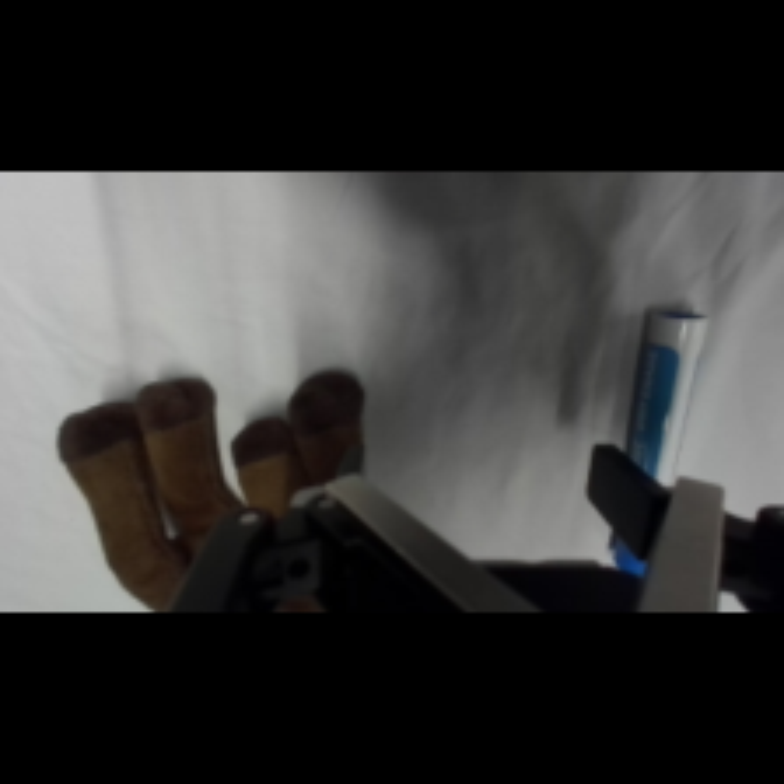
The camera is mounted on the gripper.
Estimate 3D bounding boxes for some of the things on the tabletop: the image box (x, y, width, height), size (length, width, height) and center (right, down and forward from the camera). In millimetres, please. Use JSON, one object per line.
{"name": "brown sock", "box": [60, 402, 129, 207], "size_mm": [88, 28, 43], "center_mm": [-111, 46, 194]}
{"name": "brown sock", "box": [287, 371, 77, 112], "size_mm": [43, 30, 22], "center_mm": [-26, 14, 188]}

